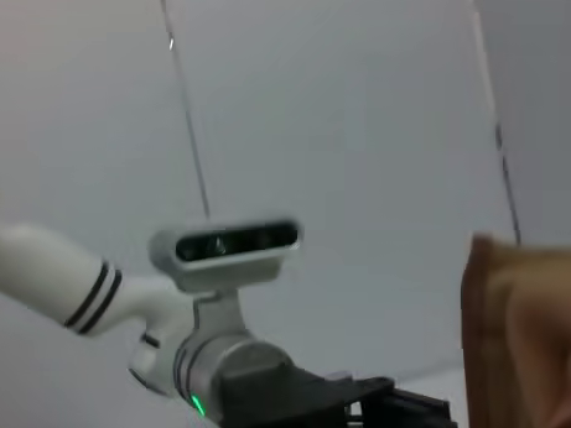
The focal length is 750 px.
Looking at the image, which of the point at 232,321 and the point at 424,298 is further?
the point at 424,298

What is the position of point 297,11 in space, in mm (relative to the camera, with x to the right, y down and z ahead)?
(15, -253, 939)

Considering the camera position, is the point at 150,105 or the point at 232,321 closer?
the point at 232,321

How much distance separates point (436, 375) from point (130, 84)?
526 mm

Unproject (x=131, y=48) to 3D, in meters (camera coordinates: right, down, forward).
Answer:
(-0.183, -0.197, 0.891)

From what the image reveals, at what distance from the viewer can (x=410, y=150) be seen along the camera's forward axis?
3.179 feet

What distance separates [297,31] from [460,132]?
0.818 ft

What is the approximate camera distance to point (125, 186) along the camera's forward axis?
885 mm

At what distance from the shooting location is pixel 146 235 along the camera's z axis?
0.890 meters

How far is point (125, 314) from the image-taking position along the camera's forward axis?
22.03 inches

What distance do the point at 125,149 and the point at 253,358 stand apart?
478mm

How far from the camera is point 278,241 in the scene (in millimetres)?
516

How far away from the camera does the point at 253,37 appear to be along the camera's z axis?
92.5cm

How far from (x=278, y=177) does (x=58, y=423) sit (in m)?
0.387

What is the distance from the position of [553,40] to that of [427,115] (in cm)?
17.5

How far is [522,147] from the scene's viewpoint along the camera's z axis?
3.128ft

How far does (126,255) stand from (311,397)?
506mm

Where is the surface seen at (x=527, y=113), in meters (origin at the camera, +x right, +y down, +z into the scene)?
(0.298, -0.125, 0.935)

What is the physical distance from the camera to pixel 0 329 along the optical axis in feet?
2.808

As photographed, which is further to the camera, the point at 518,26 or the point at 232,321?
the point at 518,26

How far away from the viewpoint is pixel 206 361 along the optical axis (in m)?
0.482
